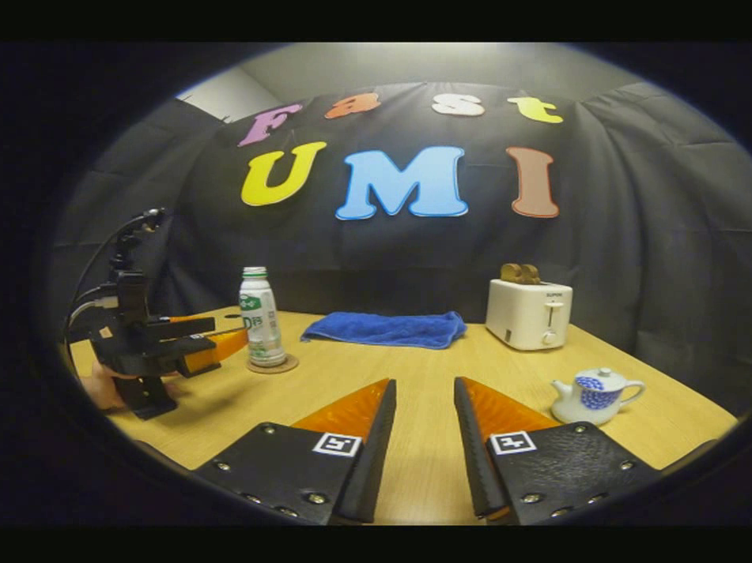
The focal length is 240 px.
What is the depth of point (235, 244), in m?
0.649
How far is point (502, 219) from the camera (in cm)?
58.7
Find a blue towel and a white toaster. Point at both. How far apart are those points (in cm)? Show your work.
Blue towel: pixel (430, 332), depth ≈ 48.1 cm
White toaster: pixel (529, 306), depth ≈ 38.7 cm
Gap across the image ≈ 18.1 cm
Depth gap = 48.1 - 38.7 = 9.4 cm
Total distance = √(gap across the image² + depth gap²) = √(18.1² + 9.4²) = 20.4 cm
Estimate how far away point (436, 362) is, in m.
0.379
